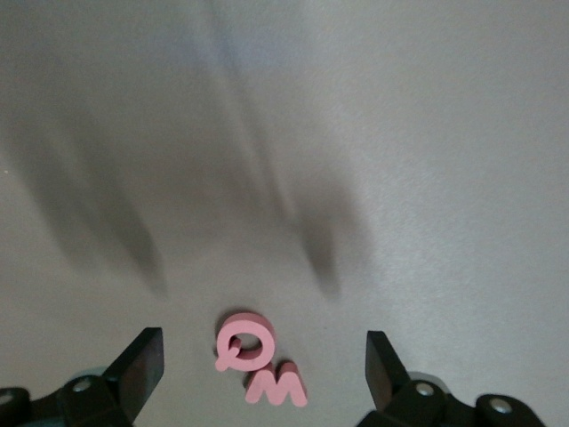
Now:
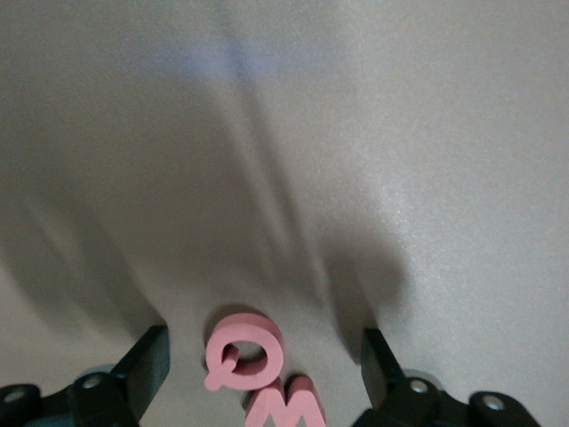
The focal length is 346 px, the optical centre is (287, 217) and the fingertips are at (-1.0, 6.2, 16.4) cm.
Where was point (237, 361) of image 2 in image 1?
[240, 349]
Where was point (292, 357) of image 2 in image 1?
[281, 346]
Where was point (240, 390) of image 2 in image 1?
[242, 371]
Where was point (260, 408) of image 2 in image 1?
[257, 386]
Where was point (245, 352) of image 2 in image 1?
[246, 342]
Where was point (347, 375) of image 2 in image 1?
[324, 361]
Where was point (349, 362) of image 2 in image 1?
[326, 351]
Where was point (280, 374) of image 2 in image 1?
[272, 359]
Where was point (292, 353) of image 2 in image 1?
[282, 343]
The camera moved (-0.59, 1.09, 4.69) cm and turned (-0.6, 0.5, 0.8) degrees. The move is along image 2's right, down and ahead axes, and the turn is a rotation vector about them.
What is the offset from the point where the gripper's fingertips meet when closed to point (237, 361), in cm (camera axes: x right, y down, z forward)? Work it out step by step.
In image 1: (240, 349)
Lens distortion: small
With the camera's turn undone = (240, 349) rotated by (0.6, -0.5, -0.8) degrees = (239, 346)
Shift in y = 346 - 361 = -15 px
Pixels from centre = 346 - 217 = 129 px
Depth = (focal length * move down - pixels from centre * move ahead) / shift = (346 * 1.09 - 129 * 4.69) / (-15) = (377.14 - 605.01) / (-15) = -227.87 / (-15) = 15.2 cm
Right of the camera = (x - centre x) * depth / focal length = (237 - 287) * 15.2 / 346 = -2.2 cm
Down from the camera = (y - centre y) * depth / focal length = (361 - 217) * 15.2 / 346 = 6.3 cm
From the fingertips = (right, down, depth) - fingertips = (-2.2, 6.3, 15.2) - (-1.0, 6.2, 16.4) = (-1.2, 0.1, -1.2) cm
Between the fingers? yes
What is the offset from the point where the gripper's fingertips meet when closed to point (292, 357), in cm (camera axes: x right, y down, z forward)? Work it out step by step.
In image 1: (281, 346)
Lens distortion: small
With the camera's turn undone = (281, 346) rotated by (0.6, -0.5, -0.8) degrees = (280, 342)
Shift in y = 342 - 357 = -15 px
Pixels from centre = 342 - 217 = 125 px
Depth = (focal length * move down - pixels from centre * move ahead) / shift = (346 * 1.09 - 125 * 4.69) / (-15) = (377.14 - 586.25) / (-15) = -209.11 / (-15) = 13.9 cm
Right of the camera = (x - centre x) * depth / focal length = (292 - 287) * 13.9 / 346 = 0.2 cm
Down from the camera = (y - centre y) * depth / focal length = (357 - 217) * 13.9 / 346 = 5.6 cm
From the fingertips = (right, down, depth) - fingertips = (0.2, 5.6, 13.9) - (-1.0, 6.2, 16.4) = (1.2, -0.6, -2.5) cm
Between the fingers? yes
